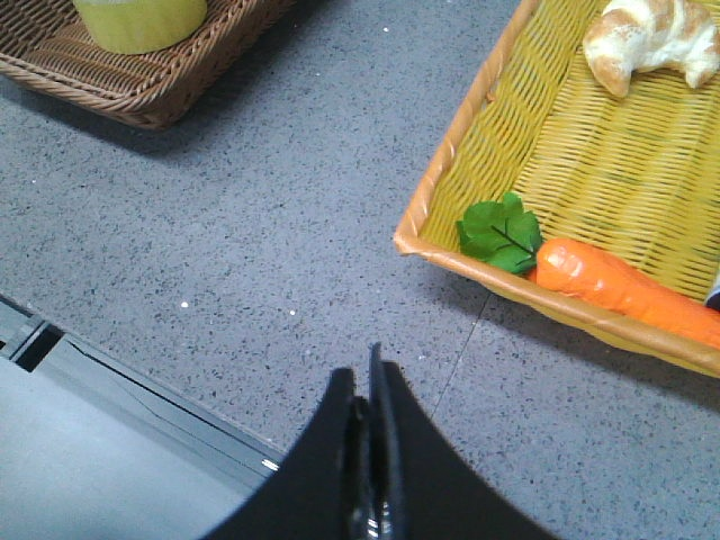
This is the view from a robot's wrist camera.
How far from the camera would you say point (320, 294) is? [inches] Depth: 14.5 in.
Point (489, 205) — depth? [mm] Roughly 304 mm.
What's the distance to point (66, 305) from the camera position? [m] It's roughly 0.376 m from the lens.
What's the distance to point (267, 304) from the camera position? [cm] The camera is 36.6 cm from point (267, 304).
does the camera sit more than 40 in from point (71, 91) No.
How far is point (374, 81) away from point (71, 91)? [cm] Roughly 23.6 cm in a straight line.
